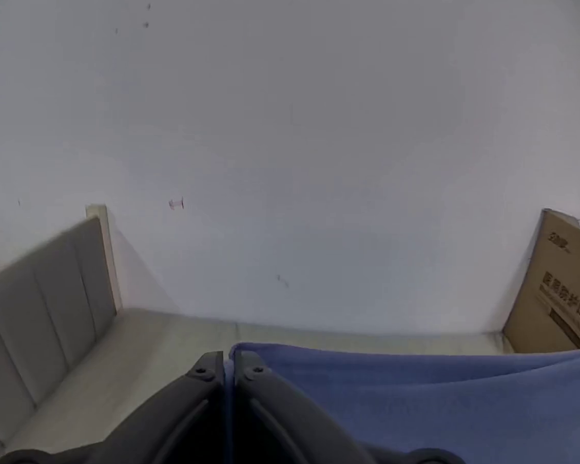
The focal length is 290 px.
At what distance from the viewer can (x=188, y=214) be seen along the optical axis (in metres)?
0.828

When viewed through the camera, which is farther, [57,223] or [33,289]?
[57,223]

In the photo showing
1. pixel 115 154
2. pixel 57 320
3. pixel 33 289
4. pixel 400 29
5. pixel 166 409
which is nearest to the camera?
pixel 166 409

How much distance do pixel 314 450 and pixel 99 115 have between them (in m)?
0.967

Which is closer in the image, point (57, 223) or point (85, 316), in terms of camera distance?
point (85, 316)

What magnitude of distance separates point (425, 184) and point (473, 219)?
21.6 centimetres

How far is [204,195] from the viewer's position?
808 mm

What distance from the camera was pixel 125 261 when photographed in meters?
0.882

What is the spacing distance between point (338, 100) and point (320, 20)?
224 mm

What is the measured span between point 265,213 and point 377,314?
501mm

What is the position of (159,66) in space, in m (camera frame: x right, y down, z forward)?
(-0.342, -0.470, 0.676)

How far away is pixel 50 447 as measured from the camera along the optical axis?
368 millimetres

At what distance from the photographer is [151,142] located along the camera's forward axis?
751 mm

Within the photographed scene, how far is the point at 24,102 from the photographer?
67.1 cm

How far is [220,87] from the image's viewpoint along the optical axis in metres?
0.705

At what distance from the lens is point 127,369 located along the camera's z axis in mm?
657

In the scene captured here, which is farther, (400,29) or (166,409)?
(400,29)

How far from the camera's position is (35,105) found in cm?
68.1

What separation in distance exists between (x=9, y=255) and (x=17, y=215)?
0.799ft

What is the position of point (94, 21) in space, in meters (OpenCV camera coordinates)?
(-0.562, -0.671, 0.603)

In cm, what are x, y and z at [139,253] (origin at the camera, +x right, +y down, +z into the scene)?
(-49.3, 7.3, 87.2)

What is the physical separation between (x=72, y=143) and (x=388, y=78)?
0.982 m

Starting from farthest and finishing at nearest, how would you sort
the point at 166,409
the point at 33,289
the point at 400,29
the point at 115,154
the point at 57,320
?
the point at 115,154 → the point at 400,29 → the point at 57,320 → the point at 33,289 → the point at 166,409
